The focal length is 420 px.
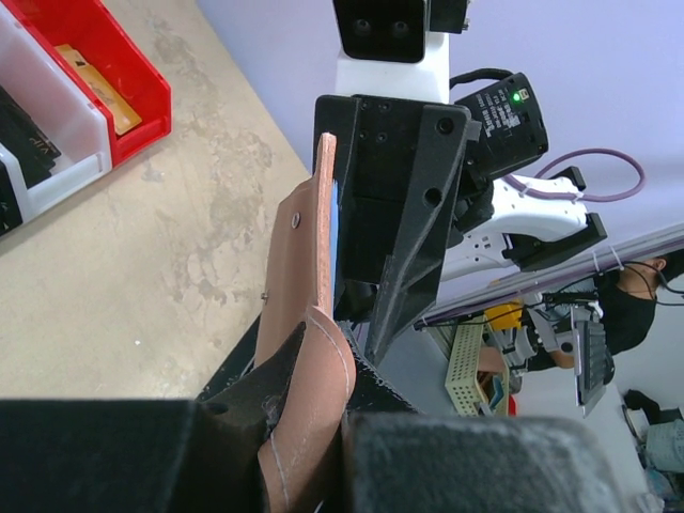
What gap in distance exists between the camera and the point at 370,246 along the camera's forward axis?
0.222 metres

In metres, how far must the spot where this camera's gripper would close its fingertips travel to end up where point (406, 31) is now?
0.140

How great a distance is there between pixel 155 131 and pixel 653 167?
2.649 ft

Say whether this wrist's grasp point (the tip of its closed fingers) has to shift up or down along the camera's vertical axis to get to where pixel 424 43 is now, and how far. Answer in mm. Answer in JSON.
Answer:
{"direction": "up", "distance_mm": 126}

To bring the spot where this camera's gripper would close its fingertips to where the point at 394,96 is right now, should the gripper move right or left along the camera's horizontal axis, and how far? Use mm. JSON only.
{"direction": "right", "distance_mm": 32}

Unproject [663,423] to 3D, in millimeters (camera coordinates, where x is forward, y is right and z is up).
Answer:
(2835, 2178, -1128)

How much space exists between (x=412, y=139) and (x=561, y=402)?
3.588 metres

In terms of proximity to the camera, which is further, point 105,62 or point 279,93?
point 279,93

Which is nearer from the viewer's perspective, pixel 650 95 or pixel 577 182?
pixel 577 182

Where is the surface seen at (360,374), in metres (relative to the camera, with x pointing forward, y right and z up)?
(0.094, 0.003, -0.026)

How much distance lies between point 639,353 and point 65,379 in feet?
10.752

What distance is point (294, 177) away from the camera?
2.741 ft

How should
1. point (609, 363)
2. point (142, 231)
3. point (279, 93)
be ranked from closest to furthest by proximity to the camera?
point (142, 231) → point (279, 93) → point (609, 363)

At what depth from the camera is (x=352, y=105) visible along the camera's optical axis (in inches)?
7.63

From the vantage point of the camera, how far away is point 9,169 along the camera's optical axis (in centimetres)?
34.9

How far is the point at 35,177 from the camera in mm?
414

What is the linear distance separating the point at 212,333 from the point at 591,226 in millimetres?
480

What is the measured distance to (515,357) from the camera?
1534 mm

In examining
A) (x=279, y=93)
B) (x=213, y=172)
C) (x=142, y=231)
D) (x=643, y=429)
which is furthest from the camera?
(x=643, y=429)

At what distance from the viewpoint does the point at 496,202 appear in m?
0.388

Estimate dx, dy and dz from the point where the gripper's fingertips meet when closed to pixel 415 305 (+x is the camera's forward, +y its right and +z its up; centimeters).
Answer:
(6.5, 4.3, 0.2)

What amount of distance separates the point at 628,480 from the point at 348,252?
10.505ft

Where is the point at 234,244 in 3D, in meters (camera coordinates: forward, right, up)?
(0.640, -0.174, 0.025)

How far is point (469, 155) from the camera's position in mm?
269

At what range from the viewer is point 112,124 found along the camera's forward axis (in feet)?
1.471

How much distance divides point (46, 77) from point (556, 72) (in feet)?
2.352

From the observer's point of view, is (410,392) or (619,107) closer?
(619,107)
